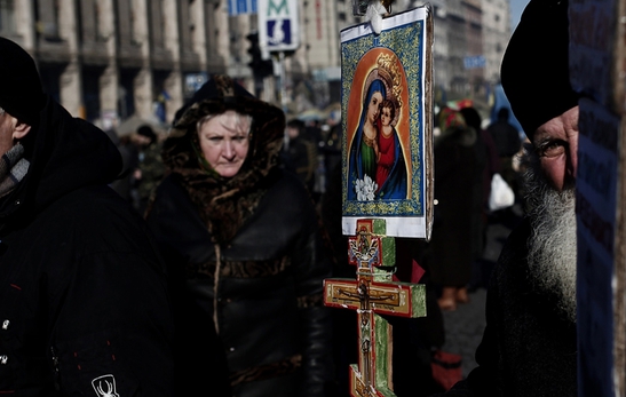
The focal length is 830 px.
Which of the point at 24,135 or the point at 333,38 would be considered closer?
the point at 24,135

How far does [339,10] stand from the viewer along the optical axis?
6676cm

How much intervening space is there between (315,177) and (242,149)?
1009 centimetres

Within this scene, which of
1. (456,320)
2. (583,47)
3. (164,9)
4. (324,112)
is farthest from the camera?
(164,9)

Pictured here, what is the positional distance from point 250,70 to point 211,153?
28.3 feet

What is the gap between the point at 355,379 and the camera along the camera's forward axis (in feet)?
6.44

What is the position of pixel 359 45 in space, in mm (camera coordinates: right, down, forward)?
(112, -365, 1984)

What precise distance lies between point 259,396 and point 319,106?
54.2 m

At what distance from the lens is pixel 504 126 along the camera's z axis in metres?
12.9

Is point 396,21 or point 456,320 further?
point 456,320

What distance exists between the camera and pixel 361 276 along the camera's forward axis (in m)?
1.94

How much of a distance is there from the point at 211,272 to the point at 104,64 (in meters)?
37.6

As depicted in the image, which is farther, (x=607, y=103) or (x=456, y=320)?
(x=456, y=320)

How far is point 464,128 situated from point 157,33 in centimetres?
3892

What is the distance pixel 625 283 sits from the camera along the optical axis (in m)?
0.84

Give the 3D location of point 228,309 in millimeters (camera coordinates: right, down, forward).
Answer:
(-323, 424, 3154)

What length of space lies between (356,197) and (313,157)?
10682 millimetres

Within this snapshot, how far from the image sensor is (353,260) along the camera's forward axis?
199cm

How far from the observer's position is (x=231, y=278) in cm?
316

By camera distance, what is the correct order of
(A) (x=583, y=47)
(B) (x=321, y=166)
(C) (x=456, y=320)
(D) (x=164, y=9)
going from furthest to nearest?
(D) (x=164, y=9) → (B) (x=321, y=166) → (C) (x=456, y=320) → (A) (x=583, y=47)

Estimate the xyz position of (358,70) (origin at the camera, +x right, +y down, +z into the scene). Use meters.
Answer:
(0.11, -0.31, 2.00)

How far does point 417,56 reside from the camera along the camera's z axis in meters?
1.72

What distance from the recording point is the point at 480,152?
29.8 feet
